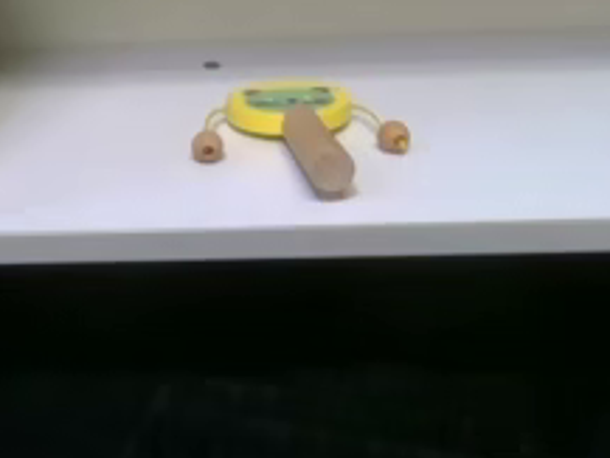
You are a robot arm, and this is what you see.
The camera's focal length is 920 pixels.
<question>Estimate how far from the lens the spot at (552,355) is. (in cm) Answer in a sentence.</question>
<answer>From the viewpoint of this photo, the spot at (552,355) is 40.5cm away.</answer>
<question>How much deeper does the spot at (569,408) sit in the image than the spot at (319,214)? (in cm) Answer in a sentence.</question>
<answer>In this image, the spot at (569,408) is behind the spot at (319,214) by roughly 5.6cm.</answer>
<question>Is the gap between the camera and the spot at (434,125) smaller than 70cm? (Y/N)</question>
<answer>Y</answer>
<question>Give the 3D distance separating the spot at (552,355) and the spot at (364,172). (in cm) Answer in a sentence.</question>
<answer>Between the spot at (552,355) and the spot at (364,172), the distance is 12.0cm.</answer>
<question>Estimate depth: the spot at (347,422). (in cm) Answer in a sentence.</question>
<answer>Looking through the camera, the spot at (347,422) is about 35.8cm away.</answer>
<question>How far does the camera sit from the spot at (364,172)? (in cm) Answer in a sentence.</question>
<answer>The scene depth at the spot at (364,172) is 35.2cm.</answer>
